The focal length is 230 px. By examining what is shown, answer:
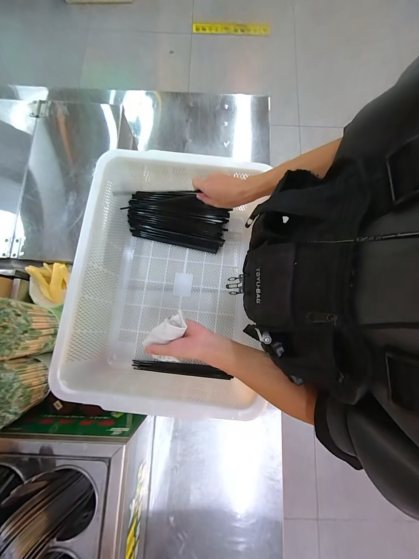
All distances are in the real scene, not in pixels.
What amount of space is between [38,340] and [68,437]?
0.184 meters

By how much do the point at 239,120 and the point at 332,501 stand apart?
5.827 feet

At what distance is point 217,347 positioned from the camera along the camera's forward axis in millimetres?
432

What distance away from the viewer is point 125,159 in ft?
1.820

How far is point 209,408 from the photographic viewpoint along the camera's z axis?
16.93 inches

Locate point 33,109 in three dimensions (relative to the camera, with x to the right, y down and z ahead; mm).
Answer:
(-466, -451, 646)

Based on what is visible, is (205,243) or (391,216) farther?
(205,243)

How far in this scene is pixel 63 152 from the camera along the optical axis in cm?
60.9

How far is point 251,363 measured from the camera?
40.9cm

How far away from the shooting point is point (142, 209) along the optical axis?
63.7 cm

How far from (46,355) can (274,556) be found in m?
0.678

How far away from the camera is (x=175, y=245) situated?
66.1cm

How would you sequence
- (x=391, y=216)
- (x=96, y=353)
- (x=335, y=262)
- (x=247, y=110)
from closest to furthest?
(x=391, y=216) < (x=335, y=262) < (x=96, y=353) < (x=247, y=110)

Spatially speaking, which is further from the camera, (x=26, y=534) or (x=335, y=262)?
(x=26, y=534)

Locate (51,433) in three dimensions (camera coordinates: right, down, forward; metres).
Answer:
(-0.270, 0.265, 0.397)

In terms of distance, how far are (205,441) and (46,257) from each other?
23.13 inches

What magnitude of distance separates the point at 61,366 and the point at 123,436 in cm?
17.9

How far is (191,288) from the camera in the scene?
0.639 meters

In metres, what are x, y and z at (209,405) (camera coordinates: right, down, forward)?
(0.000, 0.237, 0.433)

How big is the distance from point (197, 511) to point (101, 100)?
1.219m

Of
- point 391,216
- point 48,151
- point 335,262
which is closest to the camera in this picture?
point 391,216

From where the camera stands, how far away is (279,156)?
169.4 cm

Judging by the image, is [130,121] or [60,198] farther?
[130,121]
